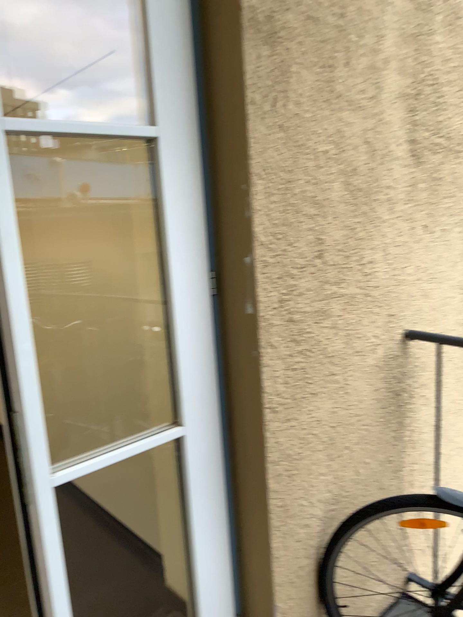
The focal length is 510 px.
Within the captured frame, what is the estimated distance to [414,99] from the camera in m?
1.75

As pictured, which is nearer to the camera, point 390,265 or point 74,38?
point 390,265

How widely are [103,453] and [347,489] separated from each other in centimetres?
87

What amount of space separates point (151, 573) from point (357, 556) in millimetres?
910

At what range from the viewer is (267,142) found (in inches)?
52.2

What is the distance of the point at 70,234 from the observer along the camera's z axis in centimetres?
245

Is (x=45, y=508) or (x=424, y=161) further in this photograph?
(x=424, y=161)

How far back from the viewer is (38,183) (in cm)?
265

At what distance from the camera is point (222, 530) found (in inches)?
60.7

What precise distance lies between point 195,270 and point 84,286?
119 centimetres

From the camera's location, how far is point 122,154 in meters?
1.88

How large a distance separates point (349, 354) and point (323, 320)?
0.60ft

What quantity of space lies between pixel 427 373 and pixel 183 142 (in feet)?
4.20

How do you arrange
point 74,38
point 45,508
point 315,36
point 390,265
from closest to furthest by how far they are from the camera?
1. point 45,508
2. point 315,36
3. point 390,265
4. point 74,38

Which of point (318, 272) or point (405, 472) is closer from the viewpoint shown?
point (318, 272)

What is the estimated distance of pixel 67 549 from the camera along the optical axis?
239 centimetres

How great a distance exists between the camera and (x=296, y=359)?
147 centimetres

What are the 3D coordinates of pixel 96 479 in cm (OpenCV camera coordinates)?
(-70, 93, 269)

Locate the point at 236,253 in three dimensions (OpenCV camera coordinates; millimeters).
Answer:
(16, -130, 1369)

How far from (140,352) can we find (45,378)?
1.16m

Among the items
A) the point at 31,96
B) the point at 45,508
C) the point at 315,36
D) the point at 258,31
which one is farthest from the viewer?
the point at 31,96

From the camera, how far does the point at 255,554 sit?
1512 millimetres

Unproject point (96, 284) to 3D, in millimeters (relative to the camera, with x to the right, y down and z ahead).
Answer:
(-604, -78, 2314)
